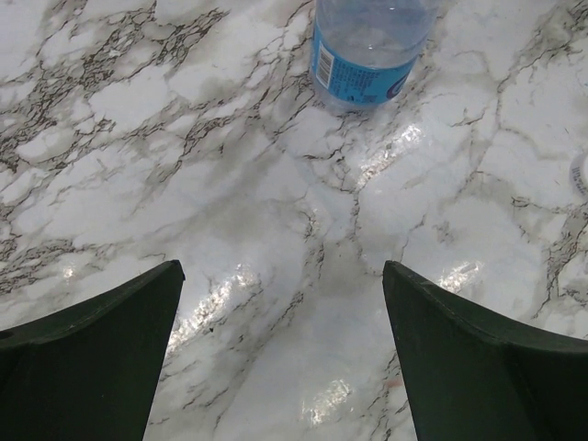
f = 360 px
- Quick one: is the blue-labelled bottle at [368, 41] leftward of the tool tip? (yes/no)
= No.
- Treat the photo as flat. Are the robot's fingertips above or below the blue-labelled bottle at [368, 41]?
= Below.
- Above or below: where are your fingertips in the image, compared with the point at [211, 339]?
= Above.
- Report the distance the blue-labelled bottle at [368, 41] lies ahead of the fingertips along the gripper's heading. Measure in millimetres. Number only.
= 115
